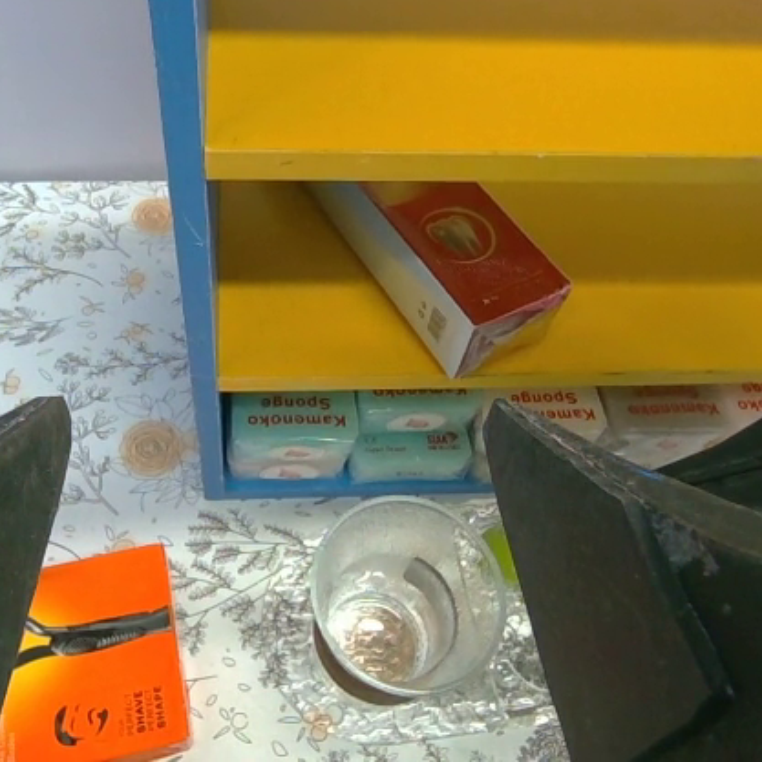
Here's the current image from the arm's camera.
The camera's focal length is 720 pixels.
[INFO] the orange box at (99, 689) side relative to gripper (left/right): left
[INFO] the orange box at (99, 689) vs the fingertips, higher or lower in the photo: lower
